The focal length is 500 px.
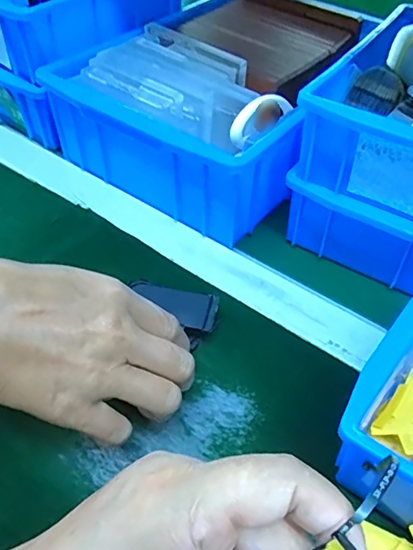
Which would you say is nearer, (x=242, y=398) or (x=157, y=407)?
(x=157, y=407)

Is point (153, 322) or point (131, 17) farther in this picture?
point (131, 17)

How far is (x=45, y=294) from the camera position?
22.6 centimetres

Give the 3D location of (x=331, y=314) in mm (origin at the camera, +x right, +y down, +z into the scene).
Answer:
(89, 28, 352)

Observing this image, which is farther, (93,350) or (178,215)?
(178,215)

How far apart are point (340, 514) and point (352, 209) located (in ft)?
0.753

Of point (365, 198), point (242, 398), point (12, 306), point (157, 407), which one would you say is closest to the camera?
point (12, 306)

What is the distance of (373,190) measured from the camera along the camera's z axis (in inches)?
12.64

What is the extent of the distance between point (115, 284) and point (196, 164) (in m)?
0.132

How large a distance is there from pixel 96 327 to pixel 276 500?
0.121 meters

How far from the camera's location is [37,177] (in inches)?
17.66

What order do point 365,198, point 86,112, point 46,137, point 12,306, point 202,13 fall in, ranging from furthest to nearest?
point 202,13, point 46,137, point 86,112, point 365,198, point 12,306

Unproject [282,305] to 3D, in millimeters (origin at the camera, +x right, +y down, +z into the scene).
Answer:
(53, 21, 347)

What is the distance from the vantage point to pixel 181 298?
0.332m

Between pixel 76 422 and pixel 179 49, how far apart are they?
0.343m

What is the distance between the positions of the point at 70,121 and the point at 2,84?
8.6cm

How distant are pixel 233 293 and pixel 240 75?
7.48 inches

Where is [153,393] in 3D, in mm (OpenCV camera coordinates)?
(-26, 58, 244)

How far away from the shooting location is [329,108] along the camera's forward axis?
30.5 cm

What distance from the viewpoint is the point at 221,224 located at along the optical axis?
37.7cm

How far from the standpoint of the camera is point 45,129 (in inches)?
18.33

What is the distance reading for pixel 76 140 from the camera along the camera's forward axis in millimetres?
442

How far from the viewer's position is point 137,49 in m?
0.439
